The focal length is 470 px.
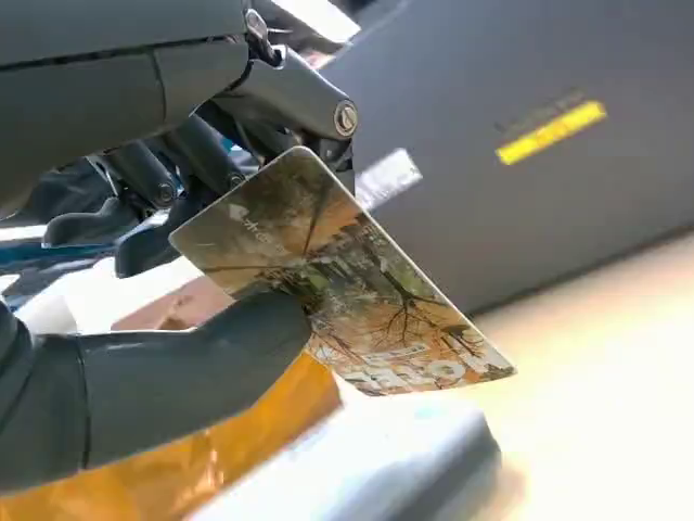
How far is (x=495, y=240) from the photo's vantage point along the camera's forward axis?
39.4 cm

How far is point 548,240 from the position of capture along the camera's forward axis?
38.3 cm

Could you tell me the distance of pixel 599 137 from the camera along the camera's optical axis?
1.145 feet

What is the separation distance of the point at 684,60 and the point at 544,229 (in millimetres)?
142

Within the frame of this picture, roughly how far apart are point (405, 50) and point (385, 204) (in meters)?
0.122

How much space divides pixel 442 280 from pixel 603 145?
0.526 feet

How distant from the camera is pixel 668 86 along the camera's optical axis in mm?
327

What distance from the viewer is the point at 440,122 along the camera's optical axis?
1.229 feet

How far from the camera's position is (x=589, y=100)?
1.125ft

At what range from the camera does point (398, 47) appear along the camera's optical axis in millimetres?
365

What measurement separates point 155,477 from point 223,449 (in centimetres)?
3.8

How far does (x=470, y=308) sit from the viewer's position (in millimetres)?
419

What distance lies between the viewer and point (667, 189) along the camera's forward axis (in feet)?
1.146

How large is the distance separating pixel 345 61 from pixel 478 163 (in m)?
0.135

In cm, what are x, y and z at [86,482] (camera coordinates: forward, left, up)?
(26.1, 15.1, -12.9)

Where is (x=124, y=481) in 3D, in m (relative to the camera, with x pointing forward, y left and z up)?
(0.252, 0.124, -0.123)

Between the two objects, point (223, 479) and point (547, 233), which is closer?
point (223, 479)

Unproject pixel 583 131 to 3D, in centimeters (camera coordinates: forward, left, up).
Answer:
(35.0, -17.4, 9.5)

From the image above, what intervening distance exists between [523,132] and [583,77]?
53mm

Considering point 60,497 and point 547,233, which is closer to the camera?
point 60,497
